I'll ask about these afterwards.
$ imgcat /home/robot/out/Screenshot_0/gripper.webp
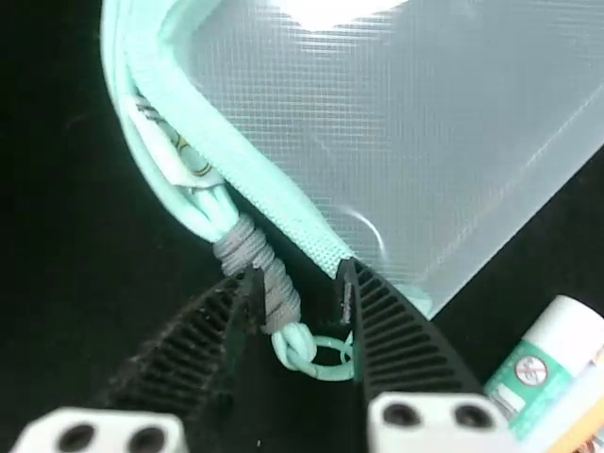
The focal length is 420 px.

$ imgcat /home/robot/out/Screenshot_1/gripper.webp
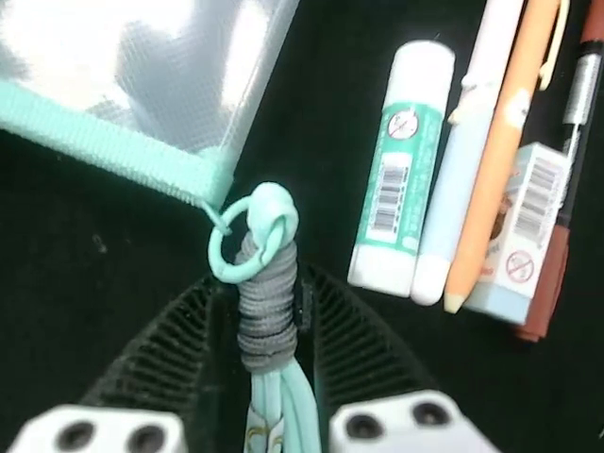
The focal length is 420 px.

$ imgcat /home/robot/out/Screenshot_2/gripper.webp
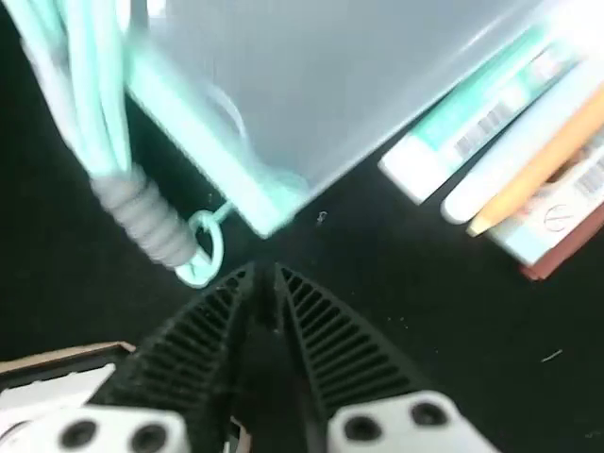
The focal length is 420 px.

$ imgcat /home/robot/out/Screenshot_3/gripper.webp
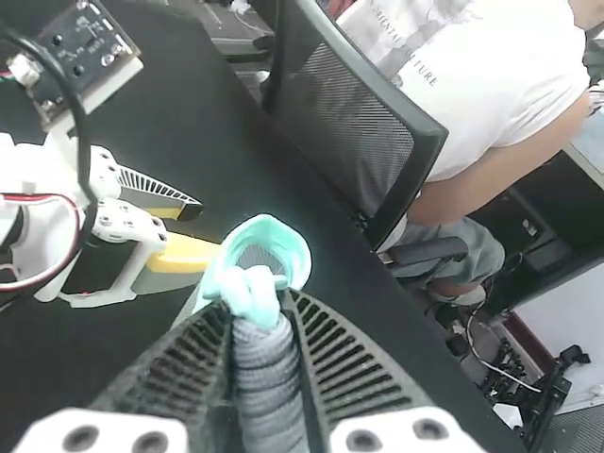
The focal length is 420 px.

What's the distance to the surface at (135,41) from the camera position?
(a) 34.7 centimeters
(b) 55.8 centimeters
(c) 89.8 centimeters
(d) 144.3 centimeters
b
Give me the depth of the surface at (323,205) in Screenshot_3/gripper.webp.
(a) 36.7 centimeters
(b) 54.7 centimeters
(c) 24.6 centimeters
b
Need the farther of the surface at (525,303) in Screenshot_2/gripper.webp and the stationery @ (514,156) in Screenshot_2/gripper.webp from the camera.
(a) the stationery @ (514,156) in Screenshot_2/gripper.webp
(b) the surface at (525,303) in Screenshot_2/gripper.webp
b
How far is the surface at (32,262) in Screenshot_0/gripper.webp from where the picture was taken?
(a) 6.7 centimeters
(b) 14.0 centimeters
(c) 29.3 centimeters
b
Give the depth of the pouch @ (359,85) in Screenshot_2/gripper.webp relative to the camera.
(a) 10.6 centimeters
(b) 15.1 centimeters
b
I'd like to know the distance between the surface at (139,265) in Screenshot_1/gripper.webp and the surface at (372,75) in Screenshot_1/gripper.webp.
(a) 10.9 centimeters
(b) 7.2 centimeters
a
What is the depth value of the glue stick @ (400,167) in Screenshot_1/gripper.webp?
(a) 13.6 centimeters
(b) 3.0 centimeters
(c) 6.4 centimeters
a
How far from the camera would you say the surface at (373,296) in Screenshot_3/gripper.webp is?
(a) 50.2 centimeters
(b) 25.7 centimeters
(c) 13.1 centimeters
a
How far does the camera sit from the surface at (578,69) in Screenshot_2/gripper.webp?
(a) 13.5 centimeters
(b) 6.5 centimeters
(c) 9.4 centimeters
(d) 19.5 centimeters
a
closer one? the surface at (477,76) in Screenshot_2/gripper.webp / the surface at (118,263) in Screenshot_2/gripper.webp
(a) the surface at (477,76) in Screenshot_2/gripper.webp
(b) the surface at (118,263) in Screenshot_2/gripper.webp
a
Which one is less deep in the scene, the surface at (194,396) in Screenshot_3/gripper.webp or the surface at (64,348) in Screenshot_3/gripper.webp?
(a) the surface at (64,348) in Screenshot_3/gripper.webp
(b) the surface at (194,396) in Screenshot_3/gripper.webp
b
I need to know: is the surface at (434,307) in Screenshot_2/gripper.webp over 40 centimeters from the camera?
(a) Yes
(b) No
b
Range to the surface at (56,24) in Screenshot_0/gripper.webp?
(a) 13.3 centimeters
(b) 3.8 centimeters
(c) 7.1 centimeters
a
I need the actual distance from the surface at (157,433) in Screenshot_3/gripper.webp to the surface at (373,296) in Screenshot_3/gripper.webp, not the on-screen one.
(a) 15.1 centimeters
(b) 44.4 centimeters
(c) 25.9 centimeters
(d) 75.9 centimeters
b
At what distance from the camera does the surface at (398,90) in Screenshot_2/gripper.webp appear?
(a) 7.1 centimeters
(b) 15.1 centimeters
b
